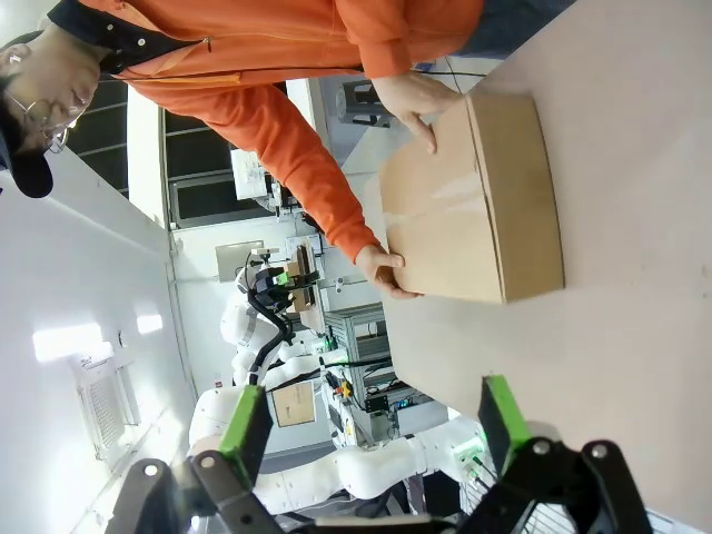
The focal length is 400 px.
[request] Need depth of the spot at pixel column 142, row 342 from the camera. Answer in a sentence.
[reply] Measured from the camera, the spot at pixel column 142, row 342 is 3499 mm away.
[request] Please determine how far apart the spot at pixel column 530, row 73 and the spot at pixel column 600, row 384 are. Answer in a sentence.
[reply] The Euclidean distance from the spot at pixel column 530, row 73 to the spot at pixel column 600, row 384 measures 404 mm.
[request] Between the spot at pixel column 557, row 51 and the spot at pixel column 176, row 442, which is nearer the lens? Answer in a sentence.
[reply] Between the spot at pixel column 176, row 442 and the spot at pixel column 557, row 51, the one that comes first in depth is the spot at pixel column 557, row 51.
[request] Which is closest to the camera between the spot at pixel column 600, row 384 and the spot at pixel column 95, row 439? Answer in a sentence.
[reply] Of the two, the spot at pixel column 600, row 384 and the spot at pixel column 95, row 439, the one nearest the camera is the spot at pixel column 600, row 384.
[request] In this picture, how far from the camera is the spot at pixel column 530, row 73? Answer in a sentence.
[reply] In this image, the depth of the spot at pixel column 530, row 73 is roughly 446 mm.
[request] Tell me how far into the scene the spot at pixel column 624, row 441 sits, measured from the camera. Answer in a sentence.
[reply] The z-distance from the camera to the spot at pixel column 624, row 441 is 380 mm.
